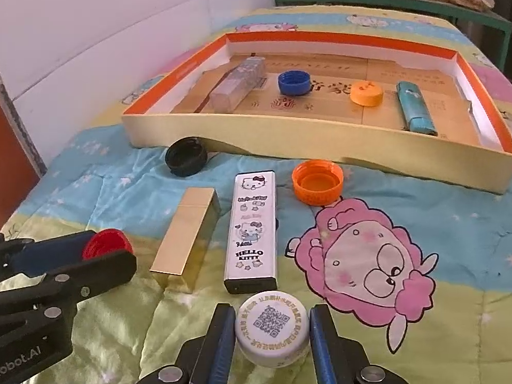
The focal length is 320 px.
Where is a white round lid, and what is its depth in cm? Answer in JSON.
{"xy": [273, 323], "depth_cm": 11.8}
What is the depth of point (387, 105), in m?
0.254
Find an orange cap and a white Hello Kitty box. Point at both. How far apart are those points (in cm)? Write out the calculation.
Orange cap: pixel (316, 181), depth ≈ 19.4 cm
White Hello Kitty box: pixel (250, 272), depth ≈ 14.8 cm
Gap in the image plane ≈ 6.2 cm
Depth gap = 19.4 − 14.8 = 4.6 cm
Total distance = √(gap in the image plane² + depth gap²) = √(6.2² + 4.6²) = 7.7 cm
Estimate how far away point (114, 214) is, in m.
0.197
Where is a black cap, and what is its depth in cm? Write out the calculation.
Position in the image: (187, 157)
Edges: (168, 167), (203, 146)
Span in pixels = √((203 − 168)² + (167 − 146)²) = 41 px
Actual span ≈ 2.9 cm
Distance from the camera = focal length × actual span / span in pixels = 320 × 2.9 / 41 = 22.6 cm
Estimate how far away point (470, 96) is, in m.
0.252
